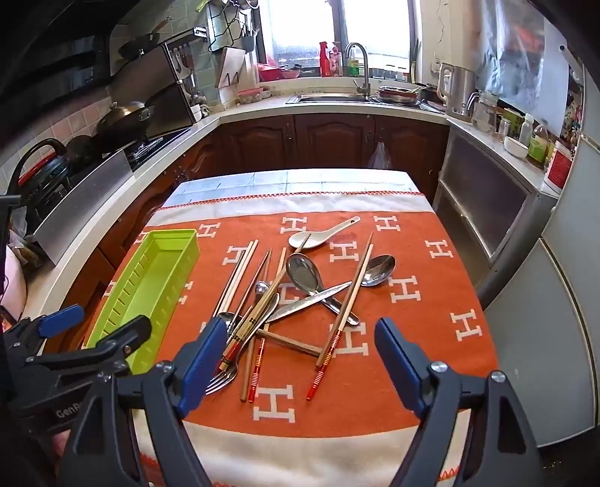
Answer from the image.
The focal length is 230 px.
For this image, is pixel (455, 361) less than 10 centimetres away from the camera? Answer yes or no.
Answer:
No
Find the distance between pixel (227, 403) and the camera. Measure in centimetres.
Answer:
21.4 centimetres
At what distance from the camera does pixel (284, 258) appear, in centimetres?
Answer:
35.9 centimetres
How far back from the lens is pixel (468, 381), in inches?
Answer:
2.5 inches
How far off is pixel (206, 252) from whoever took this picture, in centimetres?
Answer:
38.7 centimetres
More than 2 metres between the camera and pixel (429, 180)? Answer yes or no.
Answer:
No
